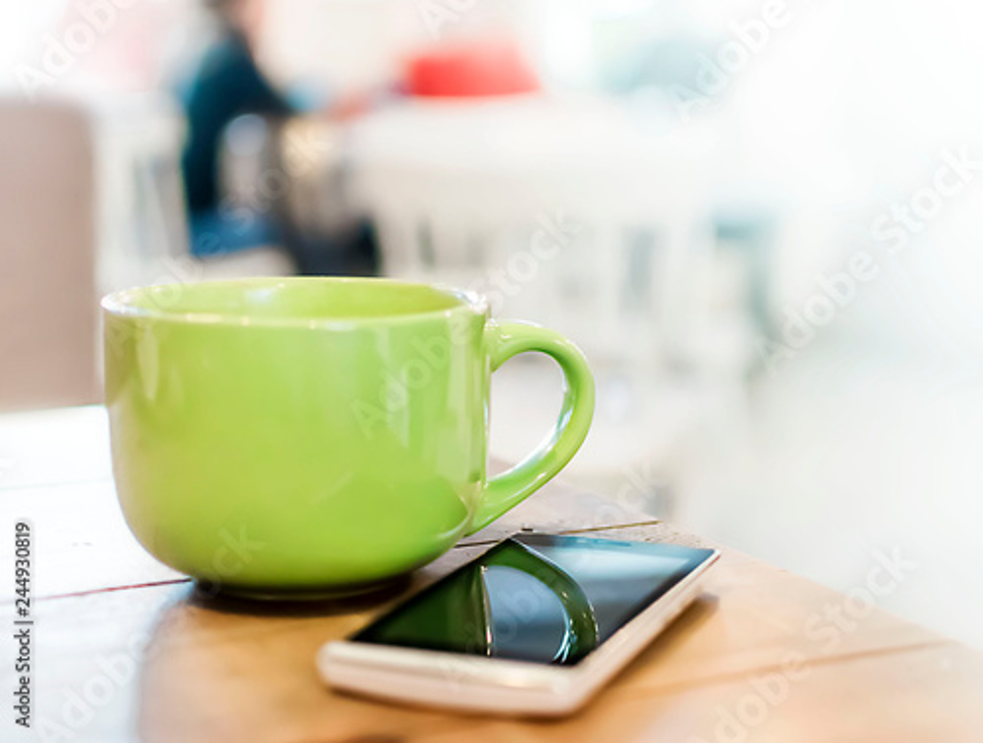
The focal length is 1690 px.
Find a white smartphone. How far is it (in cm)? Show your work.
Location: (521, 626)
Opposite edges: (329, 681), (718, 555)
Apparent size = √((718 - 329)² + (681 - 555)²) = 409 px
Real size ≈ 11.1 cm
Distance from the camera = focal length · real size / apparent size = 1690 · 11.1 / 409 = 45.9 cm
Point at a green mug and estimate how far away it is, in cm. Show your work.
Location: (315, 427)
Opposite edges: (111, 431), (586, 423)
Apparent size = √((586 - 111)² + (431 - 423)²) = 475 px
Real size ≈ 13.6 cm
Distance from the camera = focal length · real size / apparent size = 1690 · 13.6 / 475 = 48.4 cm
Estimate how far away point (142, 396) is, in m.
0.485
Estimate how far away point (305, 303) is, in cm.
56.4
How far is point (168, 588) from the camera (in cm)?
51.4
